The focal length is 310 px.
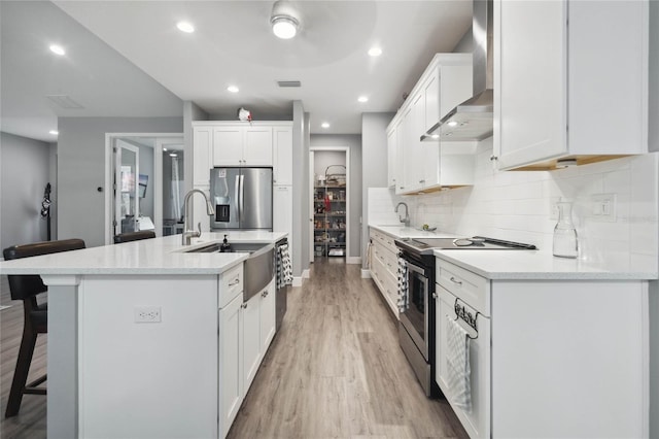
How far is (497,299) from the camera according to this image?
4.18 ft

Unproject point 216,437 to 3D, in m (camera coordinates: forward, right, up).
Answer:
(1.41, -0.51, -0.98)

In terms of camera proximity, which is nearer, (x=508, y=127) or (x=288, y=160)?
(x=508, y=127)

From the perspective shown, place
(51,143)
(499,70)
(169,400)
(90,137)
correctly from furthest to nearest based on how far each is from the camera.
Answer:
1. (51,143)
2. (90,137)
3. (499,70)
4. (169,400)

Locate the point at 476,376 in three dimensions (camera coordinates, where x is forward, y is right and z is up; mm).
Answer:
(1377, 644, -689)

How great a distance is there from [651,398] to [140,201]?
7.22 metres

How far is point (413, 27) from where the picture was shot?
2.83 metres

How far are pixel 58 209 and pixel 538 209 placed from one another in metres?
7.25

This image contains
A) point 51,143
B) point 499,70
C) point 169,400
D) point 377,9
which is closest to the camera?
point 169,400

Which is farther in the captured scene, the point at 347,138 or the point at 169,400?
the point at 347,138

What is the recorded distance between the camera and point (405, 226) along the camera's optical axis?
4.77 meters

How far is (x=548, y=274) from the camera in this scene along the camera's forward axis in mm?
1247

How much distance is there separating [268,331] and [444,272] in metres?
1.43

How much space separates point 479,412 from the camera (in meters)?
1.34

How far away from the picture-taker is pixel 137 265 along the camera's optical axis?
56.5 inches

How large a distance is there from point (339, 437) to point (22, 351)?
70.0 inches

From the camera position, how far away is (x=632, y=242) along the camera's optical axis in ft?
4.25

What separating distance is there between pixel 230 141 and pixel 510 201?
4.07 meters

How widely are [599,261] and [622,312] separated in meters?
0.28

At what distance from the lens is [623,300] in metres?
1.25

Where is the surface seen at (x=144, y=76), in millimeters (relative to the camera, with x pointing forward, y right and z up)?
(4184, -2463, 1901)

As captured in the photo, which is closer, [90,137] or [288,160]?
[288,160]

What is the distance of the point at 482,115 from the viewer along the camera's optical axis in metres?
1.99
